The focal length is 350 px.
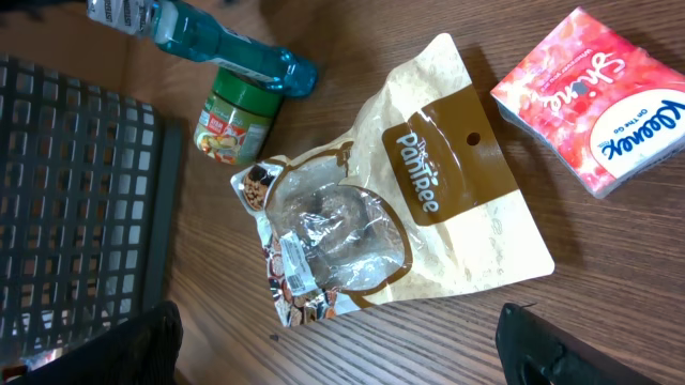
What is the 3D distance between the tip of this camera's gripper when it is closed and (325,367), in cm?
22.0

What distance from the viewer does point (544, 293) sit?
182 millimetres

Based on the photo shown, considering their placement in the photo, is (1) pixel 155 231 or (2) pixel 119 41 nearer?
(1) pixel 155 231

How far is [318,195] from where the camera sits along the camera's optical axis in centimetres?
27.4

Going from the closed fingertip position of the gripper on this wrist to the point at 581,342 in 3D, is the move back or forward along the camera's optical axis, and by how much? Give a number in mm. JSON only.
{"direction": "back", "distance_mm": 25}

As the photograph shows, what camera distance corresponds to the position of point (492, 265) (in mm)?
187

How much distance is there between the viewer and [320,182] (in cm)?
27.8

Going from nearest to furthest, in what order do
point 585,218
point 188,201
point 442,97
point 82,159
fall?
point 585,218
point 442,97
point 82,159
point 188,201

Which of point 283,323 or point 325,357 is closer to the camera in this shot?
point 325,357

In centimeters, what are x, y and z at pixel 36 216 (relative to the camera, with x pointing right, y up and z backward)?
(-36.1, -3.0, -41.1)

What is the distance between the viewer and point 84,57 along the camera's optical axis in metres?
0.798

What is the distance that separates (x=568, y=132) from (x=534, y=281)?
0.268ft

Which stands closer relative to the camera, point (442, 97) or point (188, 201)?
point (442, 97)

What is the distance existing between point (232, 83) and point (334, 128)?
10.2cm

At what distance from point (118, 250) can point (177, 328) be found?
1.558 ft

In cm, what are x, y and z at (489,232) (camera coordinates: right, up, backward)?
(8.1, -2.2, -18.7)

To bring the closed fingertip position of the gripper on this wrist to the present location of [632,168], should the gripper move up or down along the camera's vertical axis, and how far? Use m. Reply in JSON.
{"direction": "up", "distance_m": 0.044}

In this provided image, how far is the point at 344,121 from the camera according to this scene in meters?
0.297

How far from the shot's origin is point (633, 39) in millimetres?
166

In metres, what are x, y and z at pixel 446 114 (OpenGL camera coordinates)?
(0.064, 0.045, -0.204)

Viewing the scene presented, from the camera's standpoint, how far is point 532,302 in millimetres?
185

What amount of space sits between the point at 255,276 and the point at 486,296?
244mm

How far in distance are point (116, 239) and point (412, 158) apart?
45.2cm

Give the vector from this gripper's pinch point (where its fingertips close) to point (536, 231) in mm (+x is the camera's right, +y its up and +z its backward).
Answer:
(98, 15, -75)

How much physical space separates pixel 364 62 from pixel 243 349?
31.5 cm

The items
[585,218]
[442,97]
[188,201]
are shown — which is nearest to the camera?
[585,218]

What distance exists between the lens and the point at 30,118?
1.302ft
